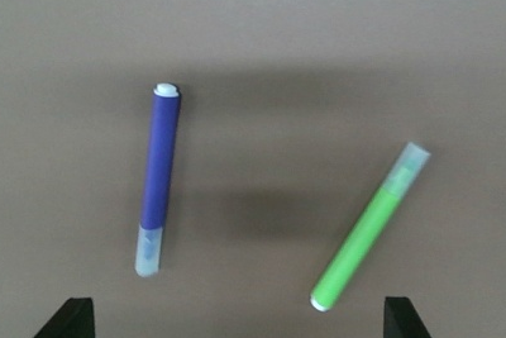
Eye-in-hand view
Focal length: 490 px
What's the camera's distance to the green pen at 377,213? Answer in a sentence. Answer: Along the camera's viewing axis, the green pen at 377,213 is 319 mm out.
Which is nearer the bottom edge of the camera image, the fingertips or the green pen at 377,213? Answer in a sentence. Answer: The fingertips are nearer the bottom of the camera image than the green pen at 377,213.
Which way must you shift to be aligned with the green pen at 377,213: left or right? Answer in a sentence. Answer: Horizontally, the green pen at 377,213 is offset from the gripper to the right.
